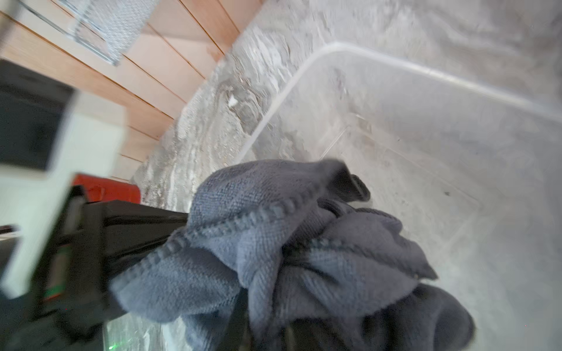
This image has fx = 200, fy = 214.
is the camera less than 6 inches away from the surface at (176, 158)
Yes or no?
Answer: no
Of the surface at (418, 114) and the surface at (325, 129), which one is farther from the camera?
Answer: the surface at (325, 129)
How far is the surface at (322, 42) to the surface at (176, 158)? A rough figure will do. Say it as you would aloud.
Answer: twelve inches
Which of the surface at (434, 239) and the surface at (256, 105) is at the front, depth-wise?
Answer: the surface at (434, 239)
